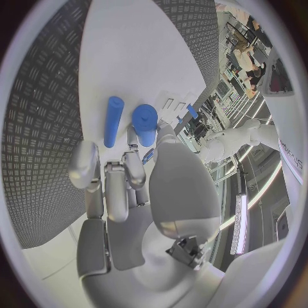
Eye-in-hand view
Query: Looking at this photo, what's the depth of the thinner blue cylinder at 113,120 in cm? No need to be exact. Write numbers in words.
Result: Seven centimetres.
Query: Sanity check: how long is the thinner blue cylinder at 113,120 really in cm? No need to be exact. Write numbers in words.
Result: Five centimetres.
